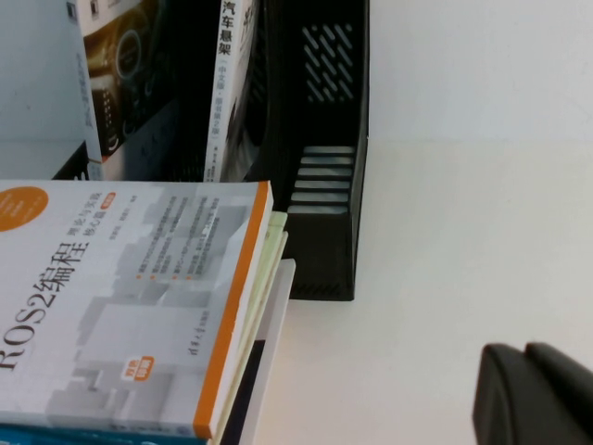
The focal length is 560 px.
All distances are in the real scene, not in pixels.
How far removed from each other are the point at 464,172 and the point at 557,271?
0.153 meters

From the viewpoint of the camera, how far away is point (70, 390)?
0.914 ft

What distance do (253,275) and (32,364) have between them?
0.125 meters

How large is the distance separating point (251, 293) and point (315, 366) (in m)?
0.106

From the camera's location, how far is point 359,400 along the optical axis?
38.7 centimetres

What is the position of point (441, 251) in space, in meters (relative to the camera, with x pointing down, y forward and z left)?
(0.015, 0.494, -0.129)

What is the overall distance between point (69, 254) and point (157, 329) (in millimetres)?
90

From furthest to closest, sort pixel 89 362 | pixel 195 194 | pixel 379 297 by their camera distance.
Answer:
pixel 379 297, pixel 195 194, pixel 89 362

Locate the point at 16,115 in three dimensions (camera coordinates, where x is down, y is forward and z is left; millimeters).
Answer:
(-145, 688, 338)

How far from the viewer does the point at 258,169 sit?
460mm

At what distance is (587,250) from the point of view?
482 mm

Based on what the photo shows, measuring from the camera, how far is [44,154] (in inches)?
26.24

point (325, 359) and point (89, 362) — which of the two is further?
point (325, 359)

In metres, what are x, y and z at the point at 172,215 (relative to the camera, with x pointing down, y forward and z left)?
(-0.013, 0.371, 0.081)

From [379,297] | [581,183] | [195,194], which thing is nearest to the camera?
[195,194]

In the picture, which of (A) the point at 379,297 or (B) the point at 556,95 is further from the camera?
(B) the point at 556,95

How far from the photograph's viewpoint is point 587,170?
22.35 inches

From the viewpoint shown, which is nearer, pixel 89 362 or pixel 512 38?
pixel 89 362

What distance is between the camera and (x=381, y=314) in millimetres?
445

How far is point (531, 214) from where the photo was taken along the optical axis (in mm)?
523

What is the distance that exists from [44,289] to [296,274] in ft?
0.615

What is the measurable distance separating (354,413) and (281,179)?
0.254 m

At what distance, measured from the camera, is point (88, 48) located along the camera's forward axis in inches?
15.16
